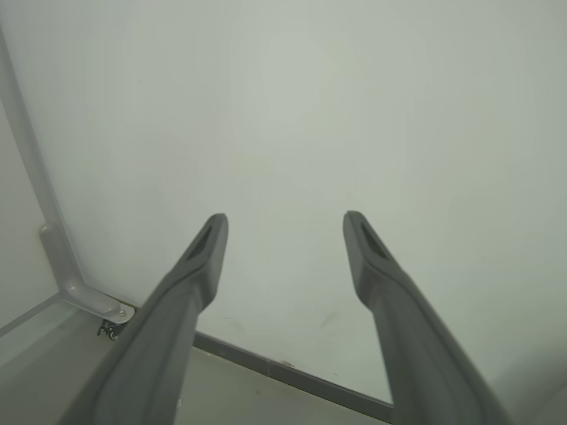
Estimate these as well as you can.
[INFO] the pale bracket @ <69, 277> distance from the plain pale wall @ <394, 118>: 28 inches
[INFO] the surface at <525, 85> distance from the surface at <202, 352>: 26 inches
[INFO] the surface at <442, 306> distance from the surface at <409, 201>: 6 inches
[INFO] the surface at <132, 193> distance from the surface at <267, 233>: 10 inches
